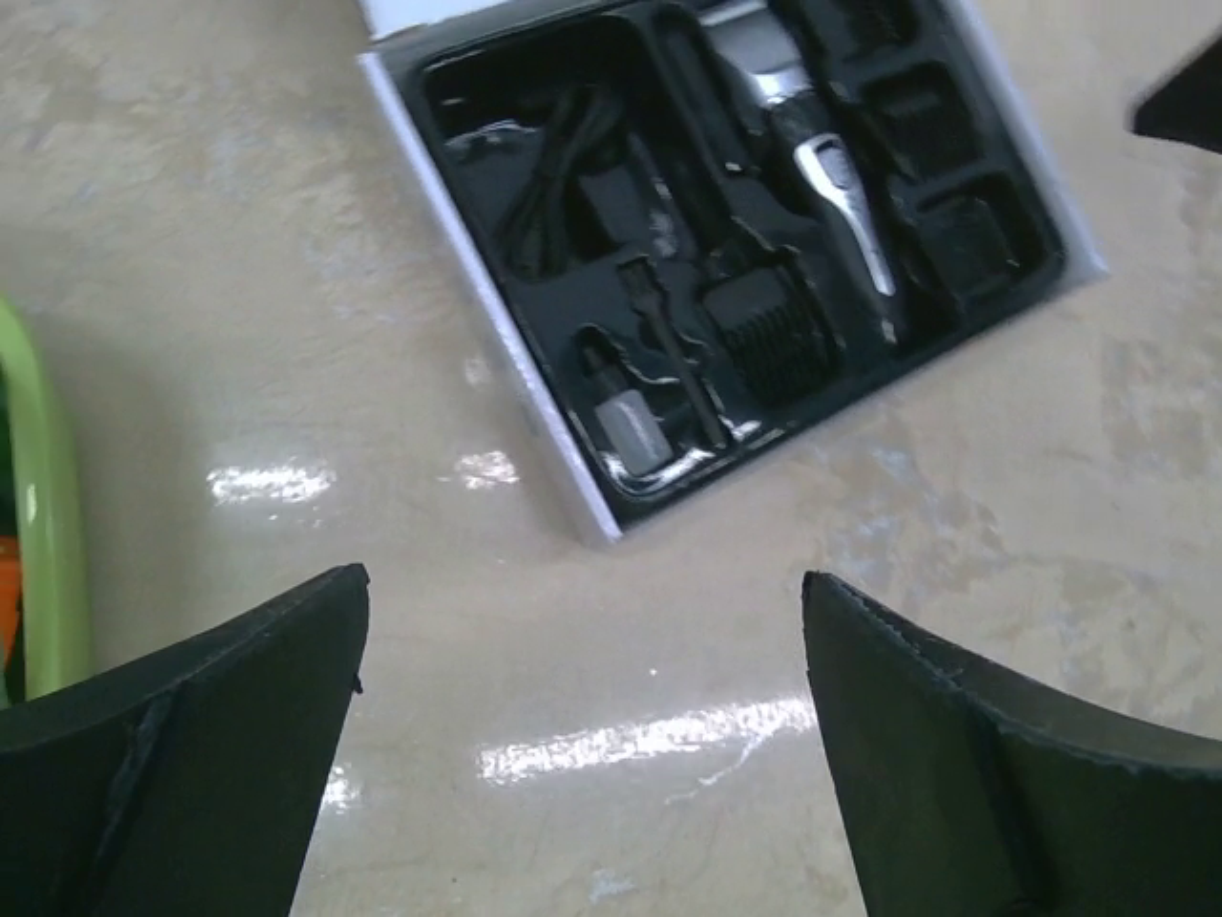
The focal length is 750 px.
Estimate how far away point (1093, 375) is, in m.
0.415
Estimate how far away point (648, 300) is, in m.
0.299
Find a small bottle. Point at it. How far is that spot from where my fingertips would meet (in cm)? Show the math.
Where the fingertips would meet: at (581, 587), depth ~ 14.8 cm
Small bottle: at (631, 425), depth ~ 28.8 cm
Ahead = object depth - fingertip depth = 28.8 - 14.8 = 14.0 cm
Right of the fingertips ~ 1.1 cm
Down from the fingertips ~ -4.0 cm
Distance = sqrt(ahead**2 + right**2 + down**2) = sqrt(14.0**2 + 1.1**2 + (-4.0)**2) = 14.6 cm
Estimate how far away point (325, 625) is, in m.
0.127
